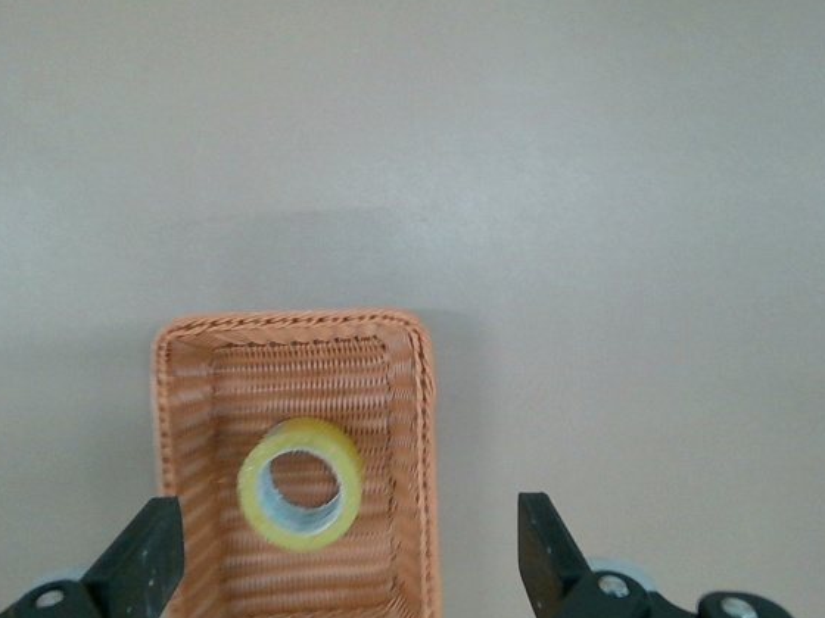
**Looking at the tape at (304,434), how wide is it? Use centimeters.**
About 11.5 cm across.

